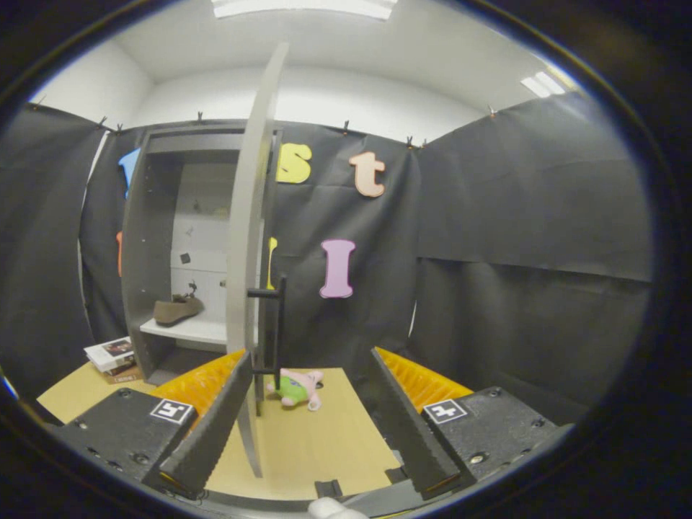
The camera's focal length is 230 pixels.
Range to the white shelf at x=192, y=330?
51.9 centimeters
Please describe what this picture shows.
A two-jawed gripper faces a grey cabinet with an open door, a brown shoe on its shelf, a pink and green soft toy on the table, and colourful letters on a black curtain behind.
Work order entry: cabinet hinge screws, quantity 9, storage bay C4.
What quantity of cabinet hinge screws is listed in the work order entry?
The work order entry lists 9 cabinet hinge screws.
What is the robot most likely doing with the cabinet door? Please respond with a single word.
Opening
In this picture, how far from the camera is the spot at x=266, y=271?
52.5 centimeters
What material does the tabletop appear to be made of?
Light-coloured wood
